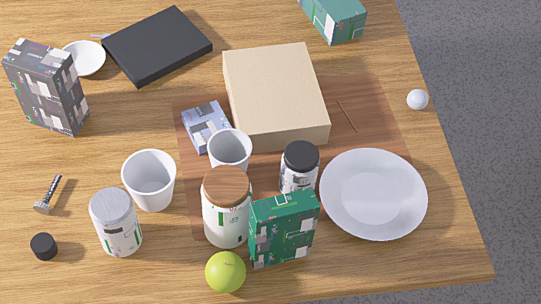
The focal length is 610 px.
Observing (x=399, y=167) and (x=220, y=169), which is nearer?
(x=220, y=169)

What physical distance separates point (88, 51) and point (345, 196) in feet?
1.97

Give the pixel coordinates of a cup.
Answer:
[149,178]

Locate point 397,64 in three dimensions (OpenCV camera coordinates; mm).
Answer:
(261, -181, 1264)

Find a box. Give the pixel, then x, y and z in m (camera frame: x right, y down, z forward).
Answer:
(204,124), at (-0.121, -0.051, 1.114)

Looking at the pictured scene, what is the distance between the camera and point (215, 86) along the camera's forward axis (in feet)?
3.96

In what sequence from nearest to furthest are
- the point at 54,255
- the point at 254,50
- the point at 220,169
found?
the point at 220,169 → the point at 54,255 → the point at 254,50

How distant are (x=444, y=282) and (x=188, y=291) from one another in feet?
1.36

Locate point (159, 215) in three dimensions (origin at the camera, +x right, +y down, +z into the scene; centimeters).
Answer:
(-18.9, 10.9, 103.6)

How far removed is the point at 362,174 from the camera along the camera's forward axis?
1100 mm

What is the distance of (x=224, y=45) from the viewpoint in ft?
4.17

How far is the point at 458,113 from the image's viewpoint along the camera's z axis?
2.33 meters

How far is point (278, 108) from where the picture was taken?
43.47 inches

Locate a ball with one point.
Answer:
[417, 99]

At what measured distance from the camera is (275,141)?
1.10 m

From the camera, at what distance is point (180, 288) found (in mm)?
964

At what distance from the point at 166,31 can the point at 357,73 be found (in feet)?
1.31

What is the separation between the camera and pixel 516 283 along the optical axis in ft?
6.38

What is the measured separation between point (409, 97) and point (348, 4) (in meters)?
0.24
